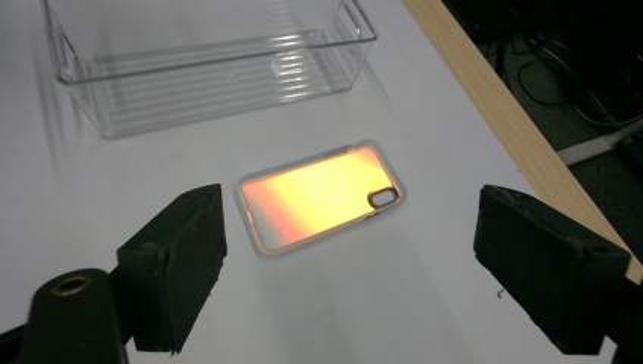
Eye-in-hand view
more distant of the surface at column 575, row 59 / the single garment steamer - Not in frame
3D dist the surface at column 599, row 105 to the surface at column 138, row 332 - 1.994 m
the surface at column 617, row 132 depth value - 1.330 m
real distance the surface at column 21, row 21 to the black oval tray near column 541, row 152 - No black oval tray visible
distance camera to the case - 0.299 m
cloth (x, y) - Can't see any cloth
